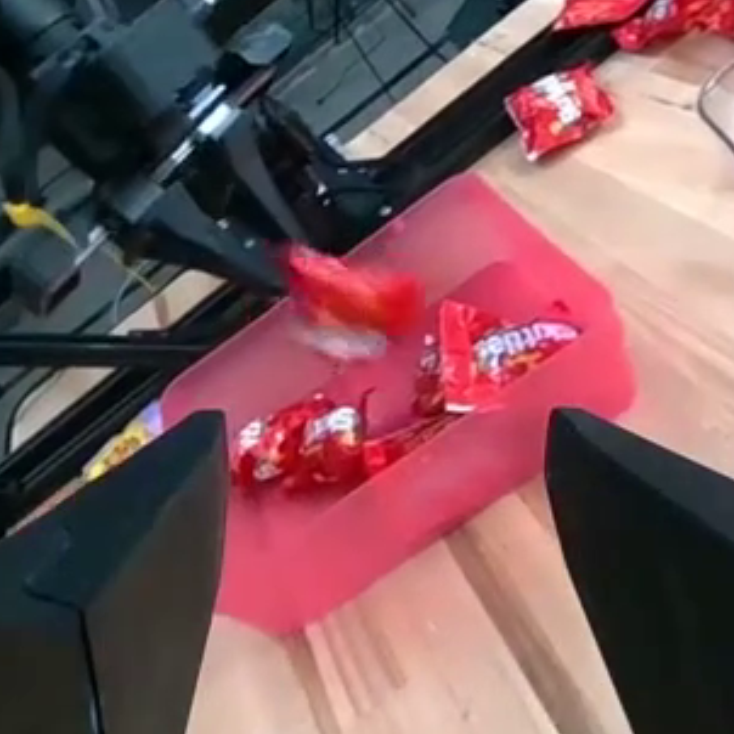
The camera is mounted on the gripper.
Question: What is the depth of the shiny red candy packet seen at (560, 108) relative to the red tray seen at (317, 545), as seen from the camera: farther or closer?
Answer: farther

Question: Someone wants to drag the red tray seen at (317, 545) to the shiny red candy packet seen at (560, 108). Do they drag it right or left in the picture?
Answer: right

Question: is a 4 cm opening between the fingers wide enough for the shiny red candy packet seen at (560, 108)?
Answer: No.

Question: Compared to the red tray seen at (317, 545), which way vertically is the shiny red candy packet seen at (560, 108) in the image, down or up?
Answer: up

